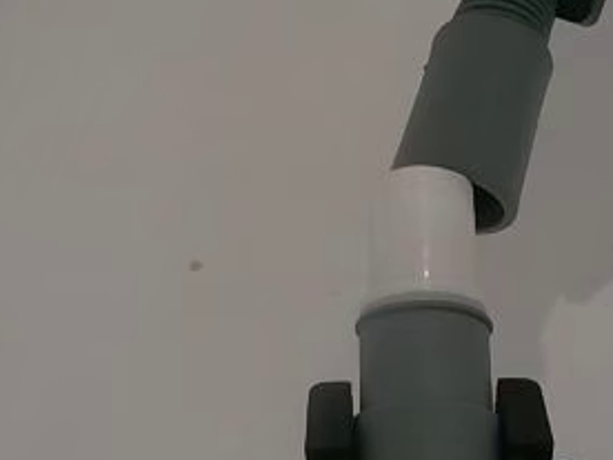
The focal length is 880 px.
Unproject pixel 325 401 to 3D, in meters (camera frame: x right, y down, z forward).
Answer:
(0.004, 0.031, 0.156)

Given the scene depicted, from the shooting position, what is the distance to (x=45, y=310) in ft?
1.231

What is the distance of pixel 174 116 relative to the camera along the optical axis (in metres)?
0.425

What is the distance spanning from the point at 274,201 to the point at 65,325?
3.91 inches

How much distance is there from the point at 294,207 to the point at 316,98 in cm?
6.1

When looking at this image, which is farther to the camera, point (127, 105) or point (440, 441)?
point (127, 105)

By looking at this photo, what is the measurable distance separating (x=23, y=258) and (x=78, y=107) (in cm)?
9.2

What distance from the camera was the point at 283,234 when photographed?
1.168ft

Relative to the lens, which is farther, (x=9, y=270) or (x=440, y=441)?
(x=9, y=270)

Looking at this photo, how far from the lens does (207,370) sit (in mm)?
326

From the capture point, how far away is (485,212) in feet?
0.564

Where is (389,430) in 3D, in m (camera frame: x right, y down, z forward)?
(0.014, 0.034, 0.147)

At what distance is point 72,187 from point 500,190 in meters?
0.287

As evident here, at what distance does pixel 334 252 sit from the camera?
0.341 m

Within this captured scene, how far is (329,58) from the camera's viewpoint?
1.345 feet

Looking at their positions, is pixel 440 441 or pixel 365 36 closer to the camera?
pixel 440 441

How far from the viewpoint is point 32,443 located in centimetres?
33.6

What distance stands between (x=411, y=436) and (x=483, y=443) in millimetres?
12

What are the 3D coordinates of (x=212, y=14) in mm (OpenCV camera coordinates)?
(-47, -109, 463)

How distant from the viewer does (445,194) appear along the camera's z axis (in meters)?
0.168

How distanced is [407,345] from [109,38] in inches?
14.54
